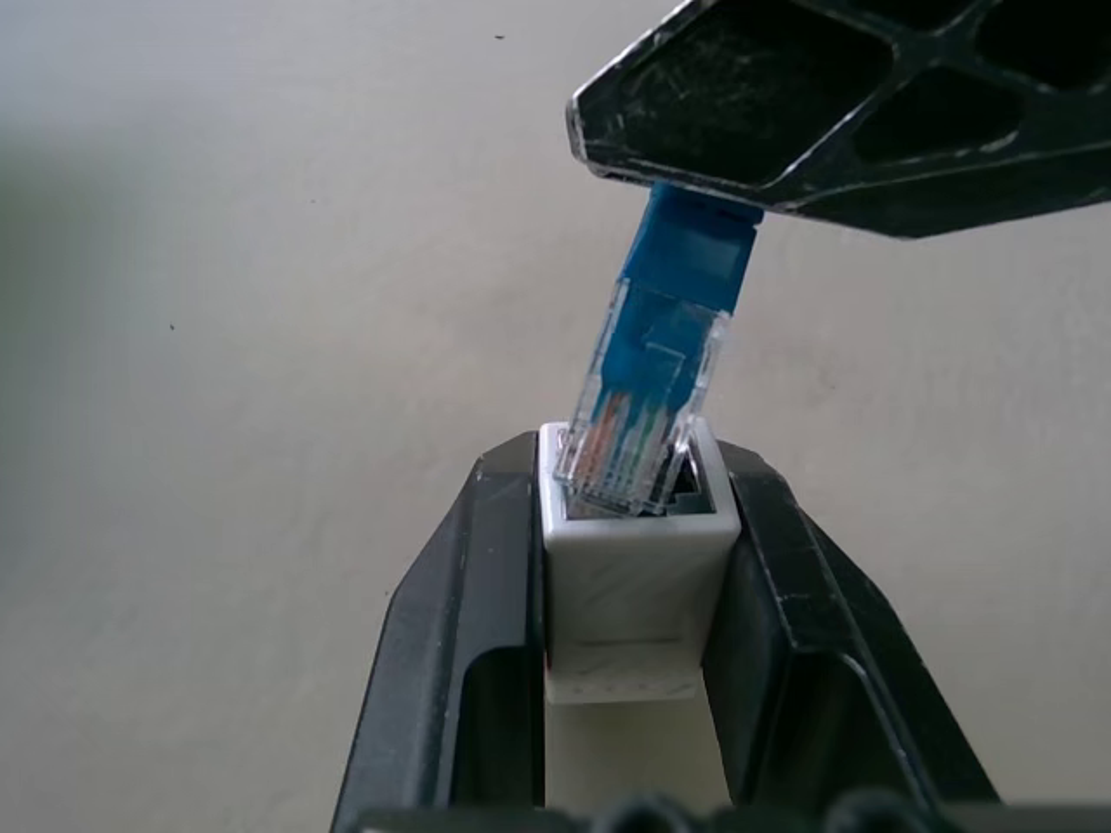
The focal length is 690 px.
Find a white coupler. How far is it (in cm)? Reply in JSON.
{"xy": [632, 580], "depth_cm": 7.2}
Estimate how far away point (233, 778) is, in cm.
8.3
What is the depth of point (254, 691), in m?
0.088
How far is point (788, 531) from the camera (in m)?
0.071
